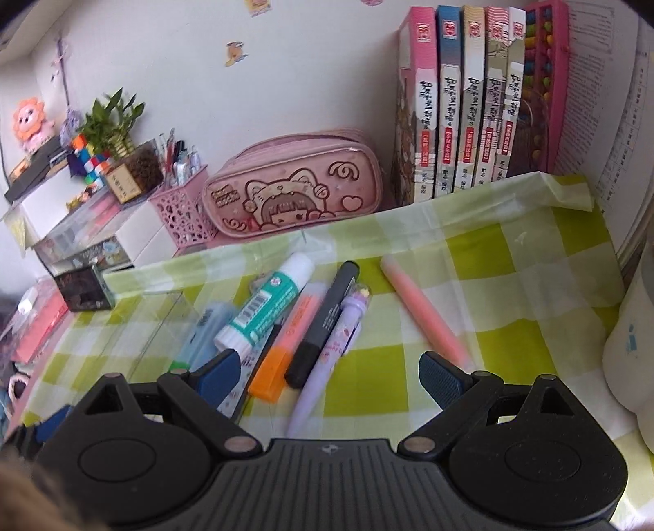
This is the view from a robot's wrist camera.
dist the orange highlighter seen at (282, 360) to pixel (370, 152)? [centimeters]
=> About 23 centimeters
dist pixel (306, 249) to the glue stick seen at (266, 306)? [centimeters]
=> About 11 centimeters
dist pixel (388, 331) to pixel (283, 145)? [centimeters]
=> About 24 centimeters
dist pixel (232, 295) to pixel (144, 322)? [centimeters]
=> About 13 centimeters
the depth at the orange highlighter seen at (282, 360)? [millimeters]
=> About 214 millimeters
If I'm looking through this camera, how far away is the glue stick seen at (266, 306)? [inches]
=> About 9 inches
